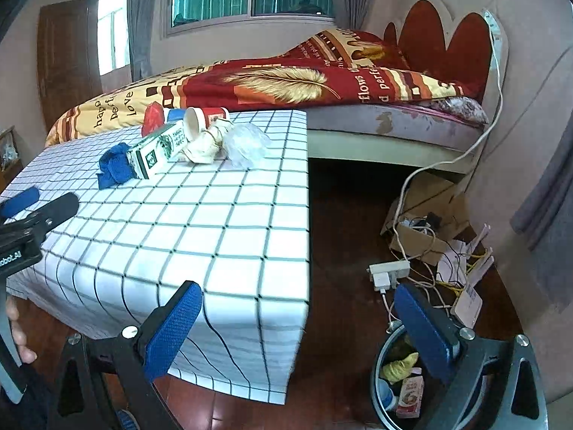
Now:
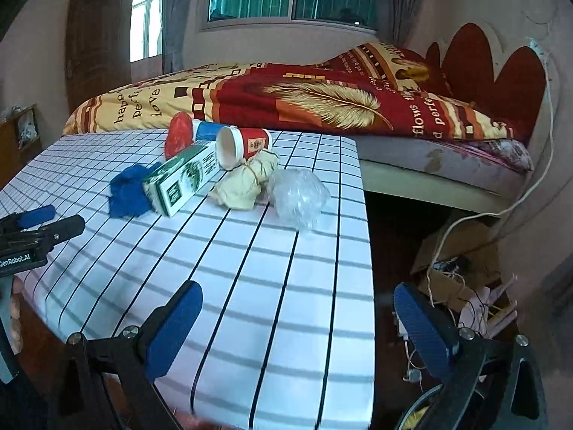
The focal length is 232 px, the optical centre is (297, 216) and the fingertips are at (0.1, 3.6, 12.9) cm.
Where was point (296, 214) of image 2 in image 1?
[241, 154]
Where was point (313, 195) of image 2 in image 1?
[255, 140]
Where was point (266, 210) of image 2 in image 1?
[223, 162]
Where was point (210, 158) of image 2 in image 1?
[178, 133]
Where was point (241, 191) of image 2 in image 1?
[203, 149]
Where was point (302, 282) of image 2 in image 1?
[248, 200]
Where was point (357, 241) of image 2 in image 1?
[295, 172]
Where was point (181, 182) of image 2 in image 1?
[156, 150]
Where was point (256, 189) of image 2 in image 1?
[214, 148]
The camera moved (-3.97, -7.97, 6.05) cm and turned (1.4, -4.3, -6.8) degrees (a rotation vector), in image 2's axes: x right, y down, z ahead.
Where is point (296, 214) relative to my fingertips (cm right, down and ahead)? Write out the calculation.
Same point in image 1: (241, 154)
Lens distortion: small
Corrected for the turn = (241, 154) rotated by (-1.4, 4.3, 6.8) degrees = (267, 156)
Disparity in y = 156 − 214 = -58 px
Pixels from centre = 156 − 216 = -60 px
Depth = (focal length × move down − pixels from centre × move ahead) / disparity = (232 × (-7.97) − (-60) × 6.05) / (-58) = (-1849.04 − (-363)) / (-58) = -1486.04 / (-58) = 25.6 cm
Right of the camera = (x − centre x) × depth / focal length = (296 − 297) × 25.6 / 232 = -0.1 cm
Down from the camera = (y − centre y) × depth / focal length = (214 − 216) × 25.6 / 232 = -0.2 cm
From the fingertips = (right, down, depth) − fingertips = (-0.1, -0.2, 25.6) − (0.1, 3.6, 12.9) = (-0.2, -3.8, 12.7) cm
Would the fingertips close on that exact spot? no
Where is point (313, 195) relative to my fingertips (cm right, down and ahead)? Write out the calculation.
Same point in image 1: (255, 140)
Lens distortion: too large to triangulate
Depth by eye ≈ 25.0 cm
Right of the camera = (x − centre x) × depth / focal length = (313 − 297) × 25.0 / 232 = 1.7 cm
Down from the camera = (y − centre y) × depth / focal length = (195 − 216) × 25.0 / 232 = -2.3 cm
From the fingertips = (right, down, depth) − fingertips = (1.7, -2.3, 25.0) − (0.1, 3.6, 12.9) = (1.6, -5.9, 12.1) cm
Would the fingertips close on that exact spot? no
